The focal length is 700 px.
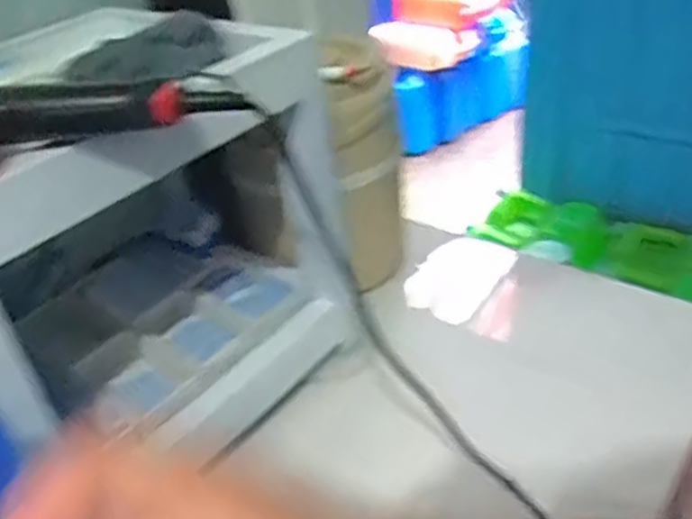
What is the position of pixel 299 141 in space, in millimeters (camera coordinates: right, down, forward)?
(-46, -116, 695)

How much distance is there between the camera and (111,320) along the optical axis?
0.849 meters

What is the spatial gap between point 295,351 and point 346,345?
0.198ft

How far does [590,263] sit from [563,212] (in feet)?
0.527

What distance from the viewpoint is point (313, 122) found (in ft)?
2.218

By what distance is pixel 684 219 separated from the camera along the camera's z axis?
6.412ft

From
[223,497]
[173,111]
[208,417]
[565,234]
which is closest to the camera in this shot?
[223,497]

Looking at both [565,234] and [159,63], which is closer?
[159,63]

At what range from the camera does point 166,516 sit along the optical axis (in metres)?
0.227

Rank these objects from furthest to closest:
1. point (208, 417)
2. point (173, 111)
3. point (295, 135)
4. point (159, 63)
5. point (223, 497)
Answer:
point (208, 417) > point (295, 135) > point (159, 63) > point (173, 111) > point (223, 497)

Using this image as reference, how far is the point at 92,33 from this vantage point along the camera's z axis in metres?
0.734

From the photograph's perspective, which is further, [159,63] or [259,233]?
[259,233]

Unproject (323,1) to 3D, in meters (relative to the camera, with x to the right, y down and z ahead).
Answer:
(-0.030, -0.350, 0.956)

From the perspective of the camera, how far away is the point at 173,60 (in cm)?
60.3

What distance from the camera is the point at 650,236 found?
1.754 meters

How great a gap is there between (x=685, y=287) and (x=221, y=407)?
142.5cm

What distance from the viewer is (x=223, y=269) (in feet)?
2.612

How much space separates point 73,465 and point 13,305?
661 millimetres

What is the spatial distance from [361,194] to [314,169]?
171 mm

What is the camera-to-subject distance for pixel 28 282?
0.823m

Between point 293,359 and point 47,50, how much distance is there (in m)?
0.418

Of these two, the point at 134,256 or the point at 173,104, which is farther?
the point at 134,256

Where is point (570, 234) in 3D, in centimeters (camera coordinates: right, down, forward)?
(61.5, -6.8, 192.9)
